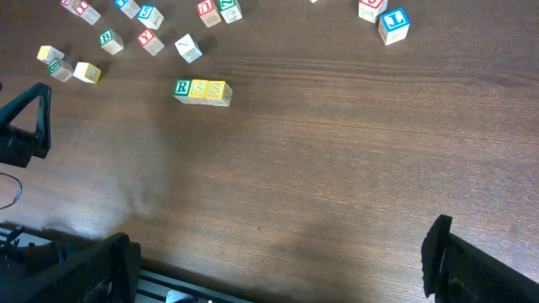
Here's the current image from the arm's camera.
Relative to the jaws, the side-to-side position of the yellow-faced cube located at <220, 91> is 8 centimeters to the left.
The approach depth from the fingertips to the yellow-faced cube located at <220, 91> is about 36 centimeters.
